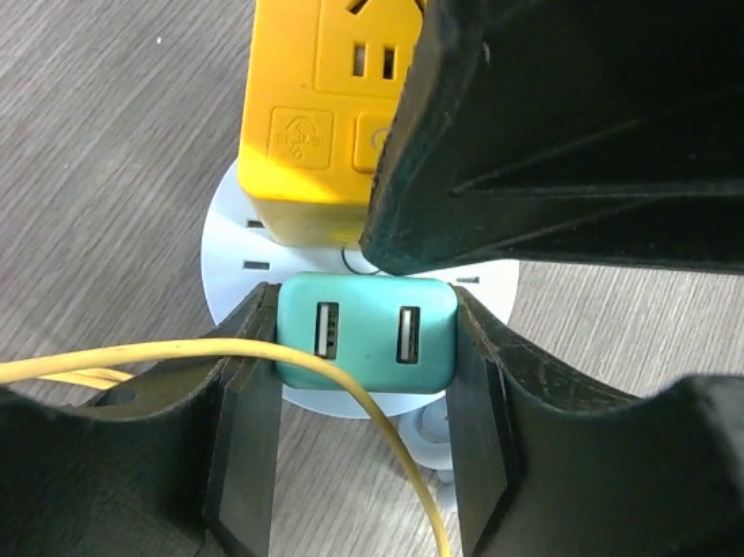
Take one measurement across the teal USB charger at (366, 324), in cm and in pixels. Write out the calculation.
Actual size ~ 2.4 cm
Edge pixels: (364, 387), (368, 276)
Size in the image = sqrt((368 - 364)**2 + (387 - 276)**2) = 111 px
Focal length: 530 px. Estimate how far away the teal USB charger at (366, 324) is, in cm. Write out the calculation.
Depth = focal length * actual size / size in the image = 530 * 2.4 / 111 = 11.5 cm
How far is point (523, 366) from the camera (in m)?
0.088
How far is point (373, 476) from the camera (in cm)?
18.3
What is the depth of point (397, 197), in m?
0.087
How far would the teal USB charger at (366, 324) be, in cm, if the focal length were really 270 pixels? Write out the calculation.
Depth = focal length * actual size / size in the image = 270 * 2.4 / 111 = 5.8 cm
